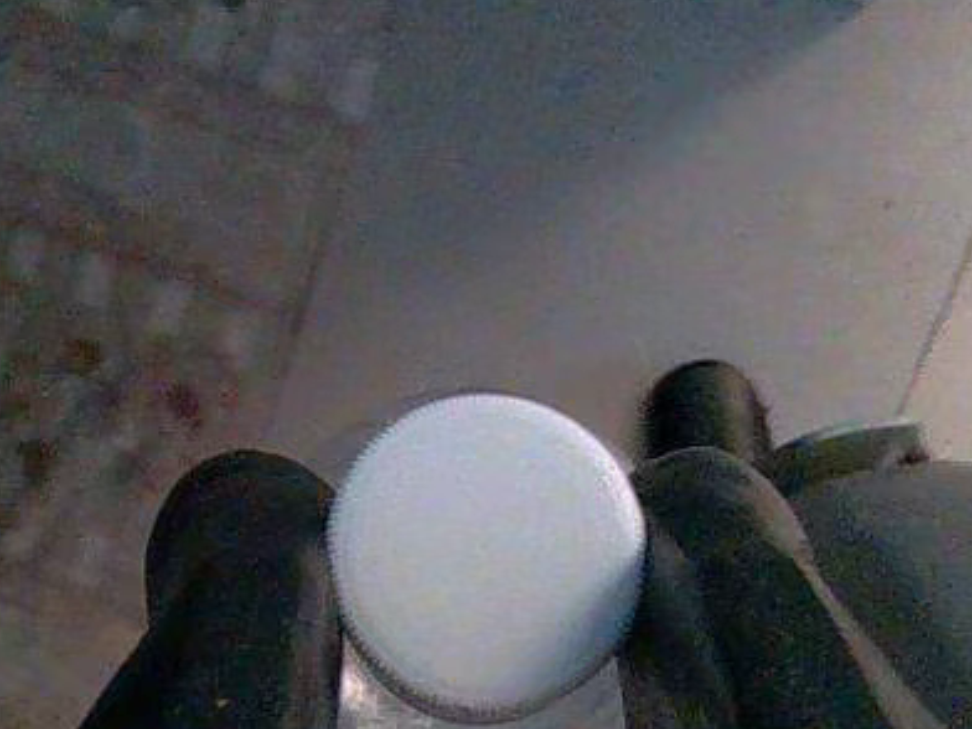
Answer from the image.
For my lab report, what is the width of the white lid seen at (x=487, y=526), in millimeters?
About 27mm.
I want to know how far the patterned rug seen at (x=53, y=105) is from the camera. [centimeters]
62.6cm or so.
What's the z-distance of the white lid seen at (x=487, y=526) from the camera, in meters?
0.086m from the camera.
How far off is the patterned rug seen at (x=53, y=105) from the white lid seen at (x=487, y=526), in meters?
0.626m
